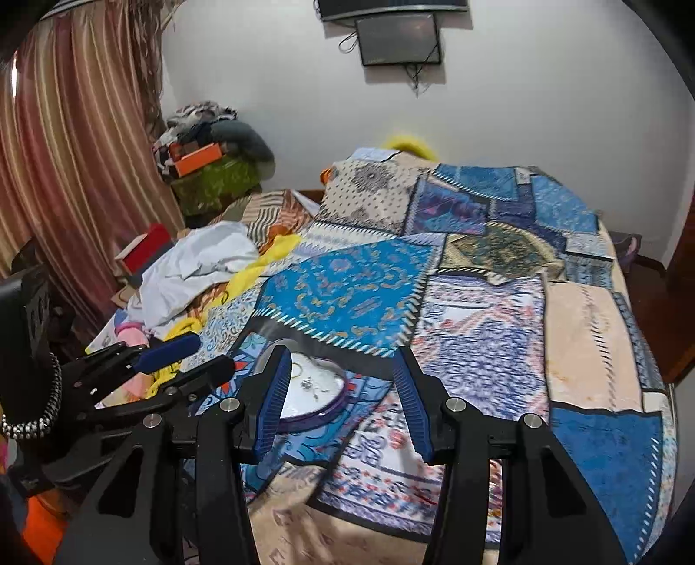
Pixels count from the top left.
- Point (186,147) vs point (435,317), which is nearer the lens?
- point (435,317)
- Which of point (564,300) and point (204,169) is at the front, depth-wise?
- point (564,300)
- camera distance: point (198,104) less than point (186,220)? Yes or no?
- yes
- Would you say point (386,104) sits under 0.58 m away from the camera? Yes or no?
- no
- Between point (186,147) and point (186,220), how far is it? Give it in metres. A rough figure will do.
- 0.5 m
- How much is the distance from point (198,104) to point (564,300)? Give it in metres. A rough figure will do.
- 1.9 m
